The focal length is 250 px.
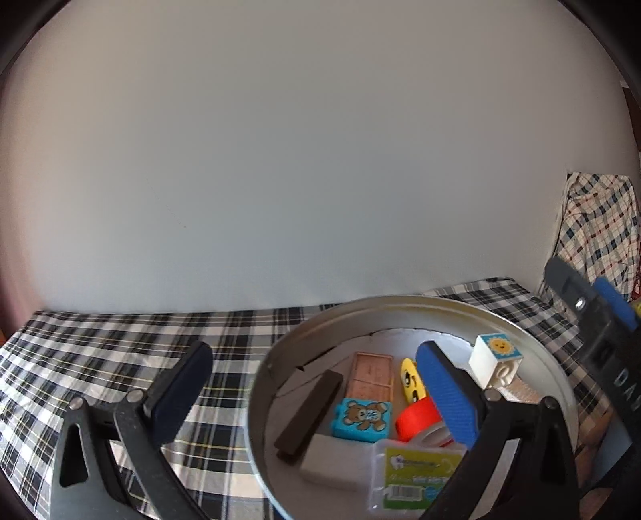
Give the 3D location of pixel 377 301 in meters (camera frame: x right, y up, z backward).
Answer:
(0.068, -0.029, -0.250)

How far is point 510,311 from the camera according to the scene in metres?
0.309

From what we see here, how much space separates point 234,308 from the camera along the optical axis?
1.187 ft

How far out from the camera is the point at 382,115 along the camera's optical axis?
0.276m

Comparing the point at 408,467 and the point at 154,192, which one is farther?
the point at 154,192

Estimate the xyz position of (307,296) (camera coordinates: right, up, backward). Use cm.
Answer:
(-0.9, -3.4, -36.9)

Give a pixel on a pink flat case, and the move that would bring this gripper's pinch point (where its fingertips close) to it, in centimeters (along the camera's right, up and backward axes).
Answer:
[371, 374], offset (5.2, -5.5, -7.0)

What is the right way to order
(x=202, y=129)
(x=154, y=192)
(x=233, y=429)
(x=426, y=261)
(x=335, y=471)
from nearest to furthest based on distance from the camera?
(x=335, y=471) < (x=233, y=429) < (x=202, y=129) < (x=154, y=192) < (x=426, y=261)

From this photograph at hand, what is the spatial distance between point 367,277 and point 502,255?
0.313m

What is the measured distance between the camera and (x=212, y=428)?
169mm

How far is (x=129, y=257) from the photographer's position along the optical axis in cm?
30.8

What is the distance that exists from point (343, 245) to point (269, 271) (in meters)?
0.112

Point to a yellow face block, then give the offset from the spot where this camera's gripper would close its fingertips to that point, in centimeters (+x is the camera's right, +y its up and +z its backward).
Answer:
(413, 380), offset (8.3, -5.3, -4.5)

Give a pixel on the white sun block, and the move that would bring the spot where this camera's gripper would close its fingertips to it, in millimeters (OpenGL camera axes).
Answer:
[495, 358], offset (134, -28, -5)

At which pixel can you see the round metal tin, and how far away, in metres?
[401, 308], 0.256 metres

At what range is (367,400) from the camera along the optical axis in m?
0.171

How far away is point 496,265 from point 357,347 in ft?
1.217

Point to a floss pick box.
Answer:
(419,476)

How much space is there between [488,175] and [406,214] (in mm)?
192

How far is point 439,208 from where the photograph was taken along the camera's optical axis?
1.113ft

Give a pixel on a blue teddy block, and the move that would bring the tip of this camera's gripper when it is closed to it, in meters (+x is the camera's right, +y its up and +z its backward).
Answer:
(363, 418), offset (0.035, -0.066, -0.015)

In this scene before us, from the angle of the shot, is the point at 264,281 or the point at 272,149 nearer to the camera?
the point at 272,149

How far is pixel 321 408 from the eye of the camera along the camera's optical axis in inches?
6.43
